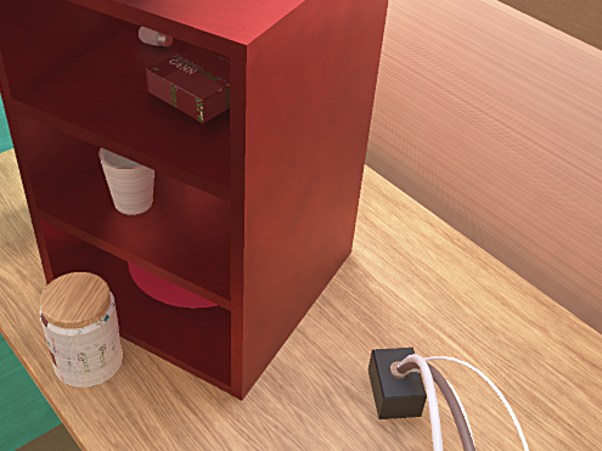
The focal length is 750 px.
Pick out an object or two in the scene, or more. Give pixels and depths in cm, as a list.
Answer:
- jar (82,328): 85.6 cm
- cup (128,182): 86.4 cm
- plug (155,38): 88.0 cm
- box (192,83): 78.6 cm

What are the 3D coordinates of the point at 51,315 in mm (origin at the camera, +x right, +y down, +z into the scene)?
(-282, 102, 847)

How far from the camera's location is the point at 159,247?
0.869 metres

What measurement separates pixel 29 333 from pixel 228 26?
0.563m

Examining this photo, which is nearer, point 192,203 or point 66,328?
point 66,328

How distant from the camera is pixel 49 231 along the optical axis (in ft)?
3.084

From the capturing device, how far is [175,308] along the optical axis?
1.009 m

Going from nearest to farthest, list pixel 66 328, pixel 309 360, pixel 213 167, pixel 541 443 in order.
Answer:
1. pixel 213 167
2. pixel 66 328
3. pixel 541 443
4. pixel 309 360

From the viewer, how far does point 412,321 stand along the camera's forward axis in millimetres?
1038

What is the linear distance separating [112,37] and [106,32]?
1.3cm

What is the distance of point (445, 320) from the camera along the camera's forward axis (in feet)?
3.424

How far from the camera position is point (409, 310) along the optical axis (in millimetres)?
1053

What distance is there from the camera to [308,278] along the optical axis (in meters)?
0.983

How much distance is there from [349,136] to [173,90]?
0.769ft

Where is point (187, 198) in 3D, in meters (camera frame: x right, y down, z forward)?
(-0.141, -0.033, 0.935)

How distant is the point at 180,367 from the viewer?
3.139 feet

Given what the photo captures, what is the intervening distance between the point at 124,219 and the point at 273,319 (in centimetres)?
21.6

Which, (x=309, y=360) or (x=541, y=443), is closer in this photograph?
(x=541, y=443)
